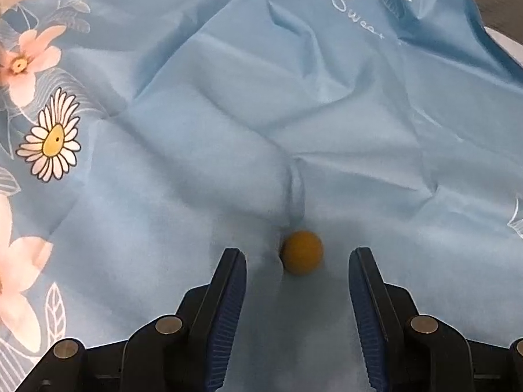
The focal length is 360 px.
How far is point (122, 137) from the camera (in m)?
0.208
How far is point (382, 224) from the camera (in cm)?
24.9
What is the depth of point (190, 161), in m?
0.220
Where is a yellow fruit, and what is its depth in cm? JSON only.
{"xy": [303, 250], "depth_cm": 20.4}
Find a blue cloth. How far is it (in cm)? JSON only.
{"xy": [135, 125], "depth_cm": 23.1}
